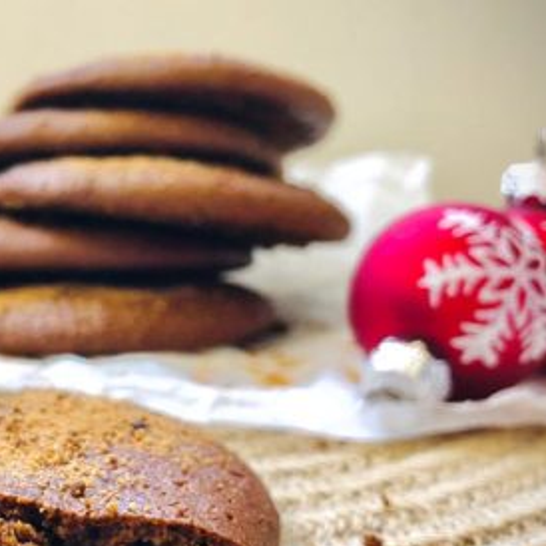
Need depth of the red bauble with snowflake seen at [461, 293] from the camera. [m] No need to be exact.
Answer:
Around 0.28 meters.
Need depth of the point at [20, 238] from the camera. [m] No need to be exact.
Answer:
Around 0.31 meters.
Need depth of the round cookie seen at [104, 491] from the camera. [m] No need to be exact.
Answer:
Around 0.21 meters.
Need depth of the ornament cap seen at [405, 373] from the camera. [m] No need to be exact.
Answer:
Around 0.28 meters.
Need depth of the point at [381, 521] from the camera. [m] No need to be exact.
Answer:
Around 0.24 meters.
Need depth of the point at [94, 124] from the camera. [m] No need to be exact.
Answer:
Around 0.31 meters.
